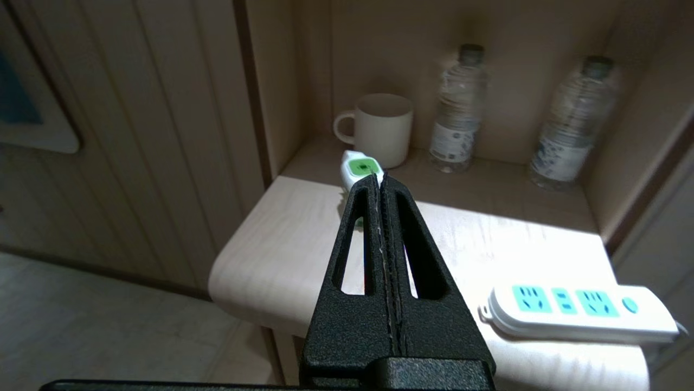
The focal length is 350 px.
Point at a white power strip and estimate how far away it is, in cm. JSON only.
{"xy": [613, 313], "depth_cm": 31.2}
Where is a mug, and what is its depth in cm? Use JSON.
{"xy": [381, 113], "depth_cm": 52.7}
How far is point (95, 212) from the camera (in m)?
1.102
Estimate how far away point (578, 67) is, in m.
0.438
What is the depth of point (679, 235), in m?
0.559
